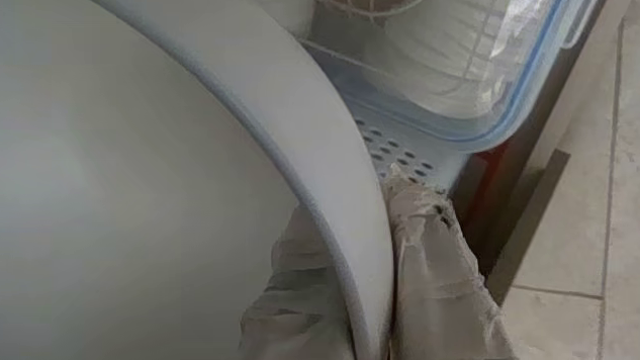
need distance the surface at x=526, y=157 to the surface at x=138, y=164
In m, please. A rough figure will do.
0.47m

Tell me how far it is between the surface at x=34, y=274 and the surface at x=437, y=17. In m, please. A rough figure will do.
Approximately 0.27m.

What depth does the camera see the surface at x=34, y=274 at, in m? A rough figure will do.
I'd estimate 0.18m.

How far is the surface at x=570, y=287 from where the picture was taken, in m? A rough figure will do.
That's 0.73m.

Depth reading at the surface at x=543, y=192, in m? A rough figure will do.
The surface at x=543, y=192 sits about 0.53m away.

